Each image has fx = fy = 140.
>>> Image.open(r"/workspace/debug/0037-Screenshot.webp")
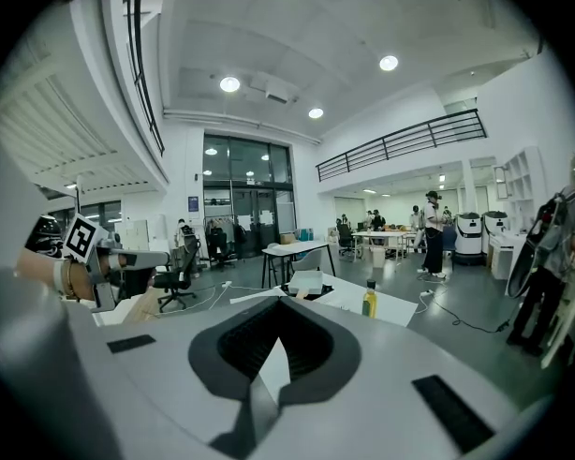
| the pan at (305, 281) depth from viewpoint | 2.5 feet |
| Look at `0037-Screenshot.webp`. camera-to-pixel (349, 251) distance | 14.1 feet |
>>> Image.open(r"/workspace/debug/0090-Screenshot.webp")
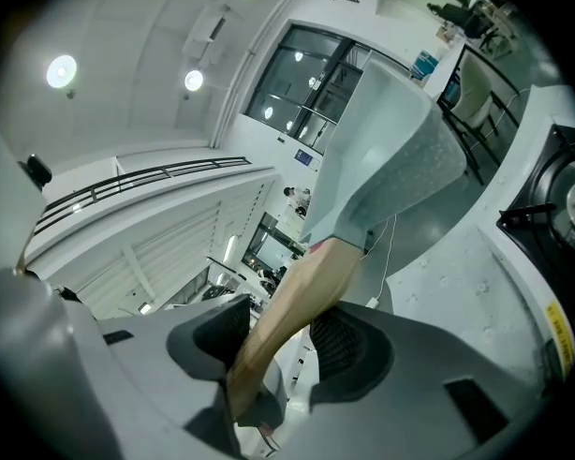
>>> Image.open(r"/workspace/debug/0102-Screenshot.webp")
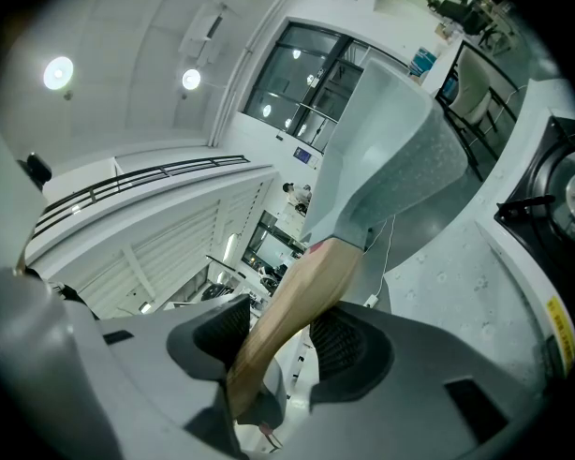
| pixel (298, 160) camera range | 12.4 feet |
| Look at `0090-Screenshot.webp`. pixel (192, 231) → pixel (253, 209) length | 8.1 feet |
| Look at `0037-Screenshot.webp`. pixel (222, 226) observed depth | 14.0 feet |
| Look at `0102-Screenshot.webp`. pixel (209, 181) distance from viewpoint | 7.0 feet |
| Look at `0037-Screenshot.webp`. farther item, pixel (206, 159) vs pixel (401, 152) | pixel (206, 159) |
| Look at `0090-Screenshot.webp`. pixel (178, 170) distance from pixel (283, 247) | 13.7 feet |
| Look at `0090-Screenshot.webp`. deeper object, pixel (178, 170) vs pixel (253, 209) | pixel (253, 209) |
